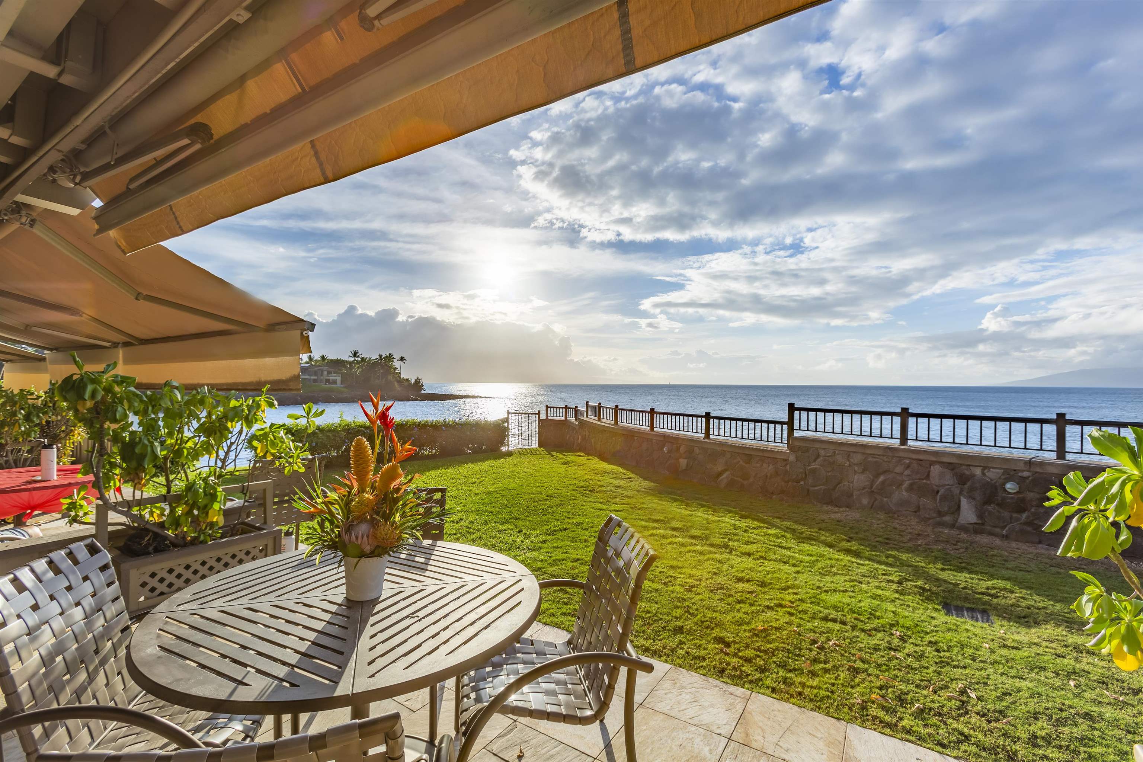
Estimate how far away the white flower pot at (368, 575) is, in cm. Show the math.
Edges: (343, 558), (388, 558)
Actual size ≈ 16.3 cm
Size in pixels = 388 − 343 = 45 px
Focal length ≈ 440 px
Distance = focal length × actual size / size in pixels = 440 × 16.3 / 45 = 159.4 cm
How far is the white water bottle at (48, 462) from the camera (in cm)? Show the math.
Edges: (48, 444), (48, 481)
Actual size ≈ 29.2 cm
Size in pixels = 481 − 444 = 37 px
Distance = focal length × actual size / size in pixels = 440 × 29.2 / 37 = 347.2 cm
